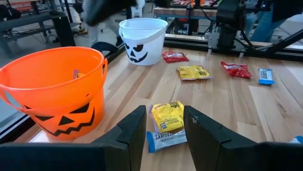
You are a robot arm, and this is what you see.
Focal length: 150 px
The horizontal offset in the image from the tool tip to the yellow packet at (168,116) is 2 centimeters to the right.
Moving straight along its axis, the tool tip reaches the level of the yellow packet at (168,116) after 14 centimeters.
In the pointing direction, the distance still to close between the jaws and the blue-and-white bar at (165,139) is 10 centimeters.
